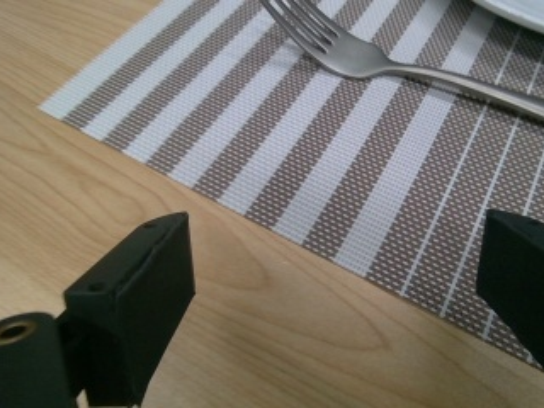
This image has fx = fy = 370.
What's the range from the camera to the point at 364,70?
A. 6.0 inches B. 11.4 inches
A
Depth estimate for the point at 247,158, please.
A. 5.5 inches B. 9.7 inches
A
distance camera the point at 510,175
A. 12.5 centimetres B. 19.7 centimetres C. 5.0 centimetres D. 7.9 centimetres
A
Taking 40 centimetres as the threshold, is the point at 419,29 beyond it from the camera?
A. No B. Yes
A
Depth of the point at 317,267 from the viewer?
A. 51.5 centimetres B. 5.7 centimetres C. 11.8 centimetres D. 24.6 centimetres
C
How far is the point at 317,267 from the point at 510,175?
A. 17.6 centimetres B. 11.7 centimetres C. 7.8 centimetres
C
